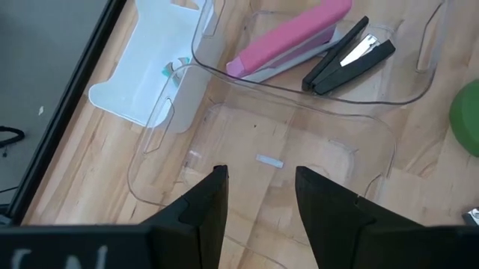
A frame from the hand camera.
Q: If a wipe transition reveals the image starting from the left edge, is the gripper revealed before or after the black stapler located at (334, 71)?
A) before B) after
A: A) before
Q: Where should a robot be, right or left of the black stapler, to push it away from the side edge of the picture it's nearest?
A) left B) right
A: B) right
